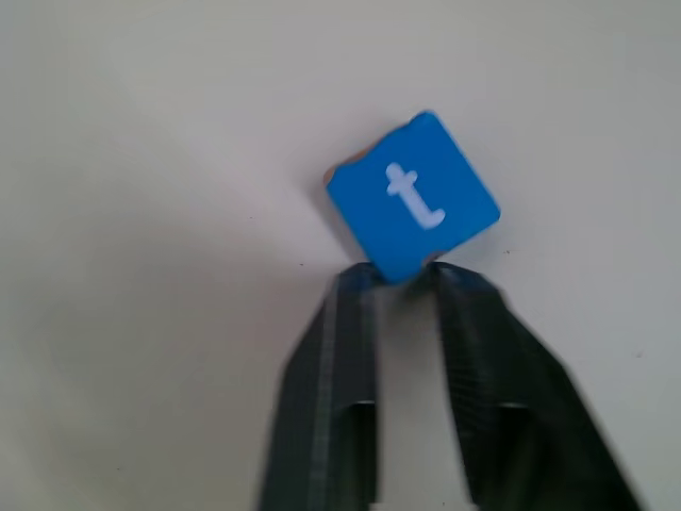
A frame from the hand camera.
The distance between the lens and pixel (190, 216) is 10.7 cm.
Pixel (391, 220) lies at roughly 9.5 cm from the camera.
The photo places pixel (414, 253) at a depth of 9.5 cm.
